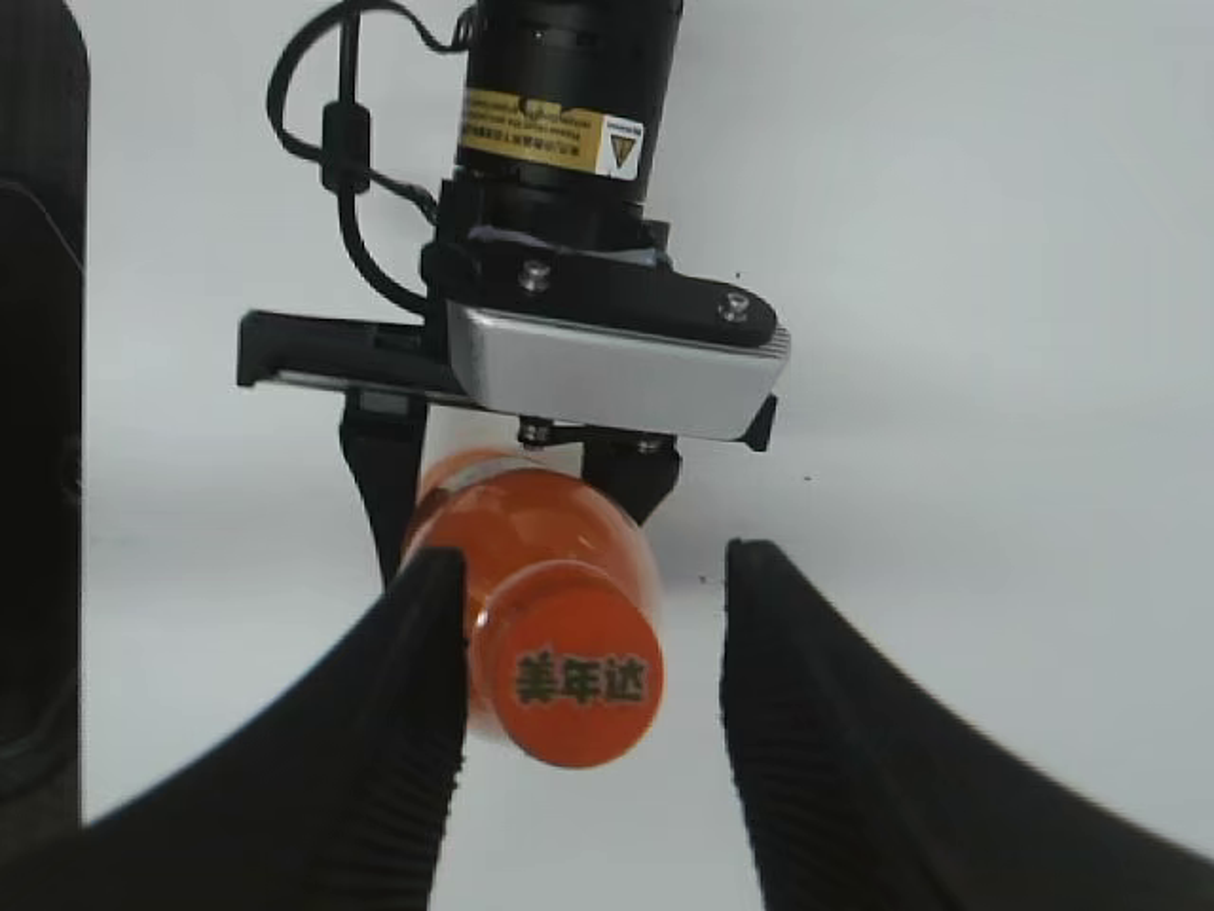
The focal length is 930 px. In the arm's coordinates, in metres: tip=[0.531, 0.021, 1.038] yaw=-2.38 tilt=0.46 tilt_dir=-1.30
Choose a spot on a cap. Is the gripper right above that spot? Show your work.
Cap: at (564, 686)
Where the gripper would land: (512, 534)
Gap right in the image ≈ 0.003 m
Gap up in the image ≈ -0.020 m
Image right, in the arm's axes = (cos(yaw), sin(yaw)) = (cos(-2.38), sin(-2.38)) = (-0.724, -0.690)
Image up, in the arm's axes = (-sin(yaw), cos(yaw)) = (0.690, -0.724)
Move = gap right × image right + gap up × image up = 0.003 × (-0.724, -0.690) + (-0.020) × (0.690, -0.724) = (-0.016, 0.012) m
Goal = tip + move = (0.531, 0.021) + (-0.016, 0.012) = (0.515, 0.033) m
Length of the move = √((-0.016)² + 0.012²) = 0.02000 m
Lined up (within 0.02 m)? 0.02000 ≥ 0.02, so no
